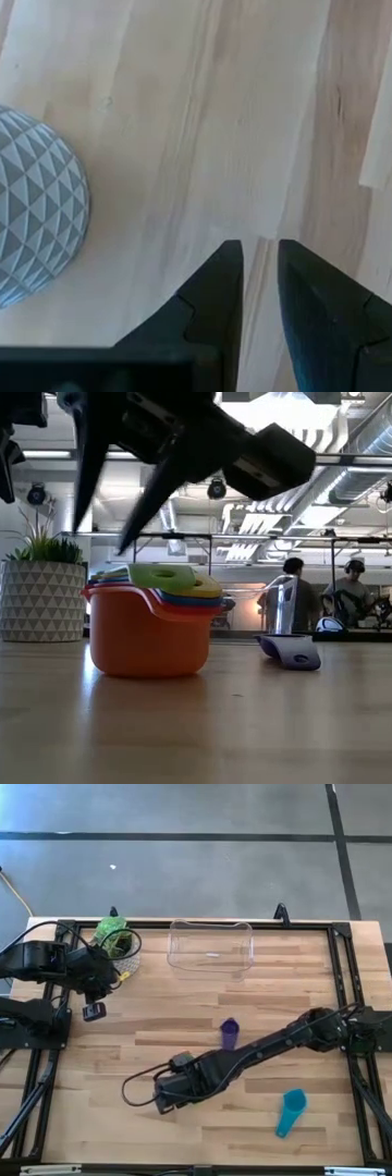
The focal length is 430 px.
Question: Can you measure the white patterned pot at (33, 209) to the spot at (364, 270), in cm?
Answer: About 20.3 centimeters.

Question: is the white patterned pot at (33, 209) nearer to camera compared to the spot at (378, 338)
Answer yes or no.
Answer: No.

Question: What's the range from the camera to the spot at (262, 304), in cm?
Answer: About 28.3 centimeters.

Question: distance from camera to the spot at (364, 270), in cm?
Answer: About 27.4 centimeters.

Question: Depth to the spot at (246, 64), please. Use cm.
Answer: About 29.0 centimeters.

